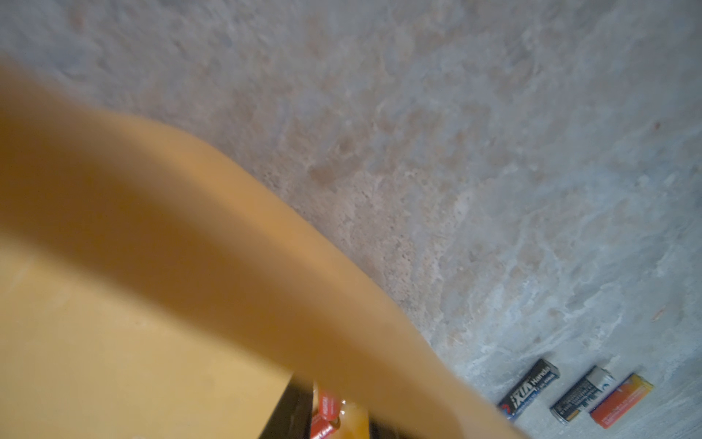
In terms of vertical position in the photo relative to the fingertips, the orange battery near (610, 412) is further down.
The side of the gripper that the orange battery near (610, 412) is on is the right.
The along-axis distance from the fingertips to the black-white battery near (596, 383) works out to 3.9 cm.
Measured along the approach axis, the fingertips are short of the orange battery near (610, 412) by 4.3 cm.
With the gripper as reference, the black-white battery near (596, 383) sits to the right.
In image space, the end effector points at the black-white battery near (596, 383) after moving down.
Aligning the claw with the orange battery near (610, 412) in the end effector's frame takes 19.4 cm right and 9.9 cm down.
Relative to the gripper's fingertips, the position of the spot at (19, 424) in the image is lower.
